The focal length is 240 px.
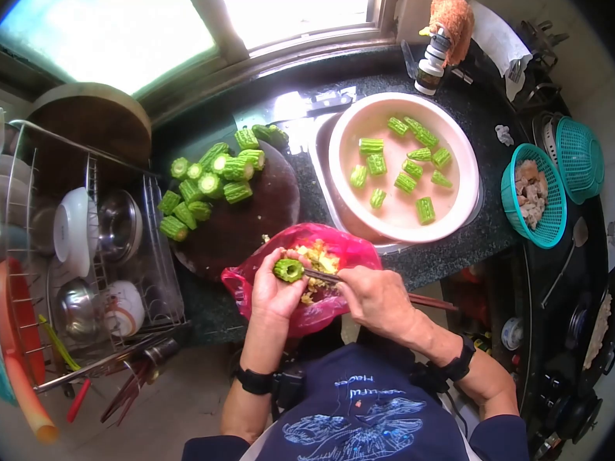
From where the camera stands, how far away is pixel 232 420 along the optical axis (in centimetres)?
26.1

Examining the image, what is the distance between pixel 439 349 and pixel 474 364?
6.9 centimetres

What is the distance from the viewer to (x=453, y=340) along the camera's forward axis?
25.6 cm

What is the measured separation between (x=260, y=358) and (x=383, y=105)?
0.595 m

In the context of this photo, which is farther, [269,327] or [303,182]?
[303,182]

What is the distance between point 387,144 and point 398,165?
0.207 feet

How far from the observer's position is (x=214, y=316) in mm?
495

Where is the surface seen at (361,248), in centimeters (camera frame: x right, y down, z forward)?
(9.8, 3.2, 43.0)

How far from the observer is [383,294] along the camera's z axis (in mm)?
280

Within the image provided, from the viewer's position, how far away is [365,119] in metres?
0.542

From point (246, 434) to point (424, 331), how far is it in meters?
0.299

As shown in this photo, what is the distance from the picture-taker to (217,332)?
18.86 inches

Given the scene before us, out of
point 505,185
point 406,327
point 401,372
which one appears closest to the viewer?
point 406,327

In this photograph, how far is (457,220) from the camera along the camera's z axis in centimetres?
47.2

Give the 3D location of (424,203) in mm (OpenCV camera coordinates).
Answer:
(277, -66, 517)

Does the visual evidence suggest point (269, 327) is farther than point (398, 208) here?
No

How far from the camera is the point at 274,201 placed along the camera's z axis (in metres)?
0.468

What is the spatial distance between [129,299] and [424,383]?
23.42 inches

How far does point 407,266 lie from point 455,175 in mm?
280

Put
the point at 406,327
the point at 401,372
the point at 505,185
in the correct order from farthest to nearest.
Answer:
the point at 505,185 > the point at 401,372 > the point at 406,327

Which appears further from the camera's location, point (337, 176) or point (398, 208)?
point (398, 208)

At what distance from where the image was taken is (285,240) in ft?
1.500

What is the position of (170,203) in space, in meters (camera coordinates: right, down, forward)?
(-0.289, -0.061, 0.450)
